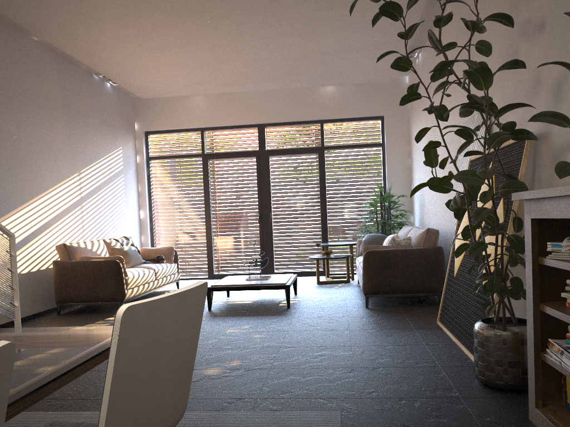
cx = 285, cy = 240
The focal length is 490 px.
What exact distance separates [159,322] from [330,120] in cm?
841

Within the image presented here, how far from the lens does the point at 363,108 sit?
8.96 metres

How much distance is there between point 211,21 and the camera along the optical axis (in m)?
5.71

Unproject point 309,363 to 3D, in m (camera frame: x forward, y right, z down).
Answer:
(3.69, 0.19, 0.92)

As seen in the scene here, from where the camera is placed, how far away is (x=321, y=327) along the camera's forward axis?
488cm

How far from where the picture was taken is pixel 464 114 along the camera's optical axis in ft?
10.1

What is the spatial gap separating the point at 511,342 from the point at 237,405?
1.65 metres

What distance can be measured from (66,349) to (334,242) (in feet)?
25.1

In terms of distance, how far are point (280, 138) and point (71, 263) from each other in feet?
15.3

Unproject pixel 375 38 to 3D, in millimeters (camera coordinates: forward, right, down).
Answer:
(6478, 1189, -2665)

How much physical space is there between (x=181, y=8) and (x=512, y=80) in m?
3.52

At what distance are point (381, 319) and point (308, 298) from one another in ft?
5.53

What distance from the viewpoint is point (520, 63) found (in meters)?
2.61

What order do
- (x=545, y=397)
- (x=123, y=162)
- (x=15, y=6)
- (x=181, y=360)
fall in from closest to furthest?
(x=181, y=360) < (x=545, y=397) < (x=15, y=6) < (x=123, y=162)

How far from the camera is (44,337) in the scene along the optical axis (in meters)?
1.70

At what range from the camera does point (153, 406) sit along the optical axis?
123 cm

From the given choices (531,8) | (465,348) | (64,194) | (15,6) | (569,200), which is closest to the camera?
(569,200)

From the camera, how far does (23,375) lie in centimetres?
126

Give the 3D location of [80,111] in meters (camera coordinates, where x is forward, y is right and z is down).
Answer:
(7.42, -3.07, -1.95)

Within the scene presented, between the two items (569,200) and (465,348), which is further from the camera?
(465,348)

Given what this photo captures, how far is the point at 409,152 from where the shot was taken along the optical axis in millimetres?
8919

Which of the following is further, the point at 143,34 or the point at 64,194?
the point at 64,194
